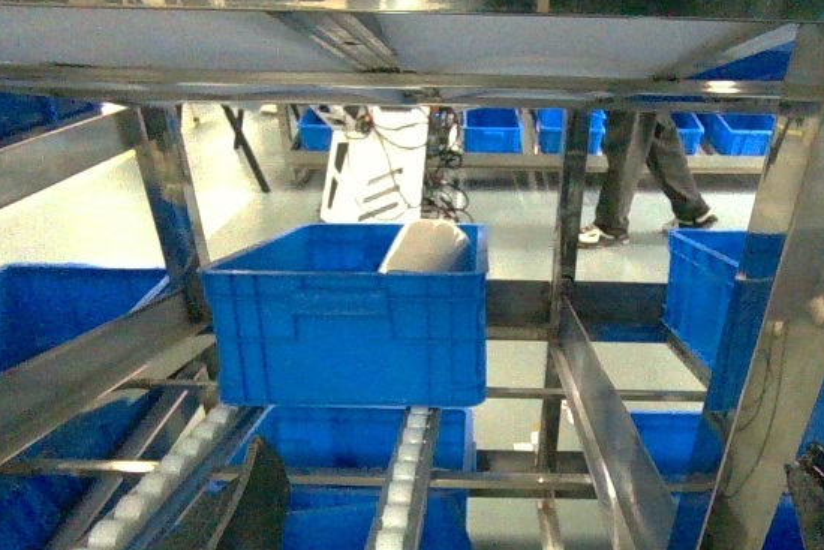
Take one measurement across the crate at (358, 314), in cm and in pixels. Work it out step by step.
Real span ≈ 30.1 cm
Opposite edges: (213, 313), (484, 316)
Span in the image = √((484 − 213)² + (316 − 313)²) = 271 px
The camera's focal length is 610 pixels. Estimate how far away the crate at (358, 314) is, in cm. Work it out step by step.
Depth = focal length × real span / span in the image = 610 × 30.1 / 271 = 67.8 cm
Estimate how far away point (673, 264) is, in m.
1.026
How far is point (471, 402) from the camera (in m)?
0.710
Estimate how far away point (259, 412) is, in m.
0.773
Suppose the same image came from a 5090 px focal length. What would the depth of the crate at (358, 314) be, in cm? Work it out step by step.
Depth = focal length × real span / span in the image = 5090 × 30.1 / 271 = 565.3 cm
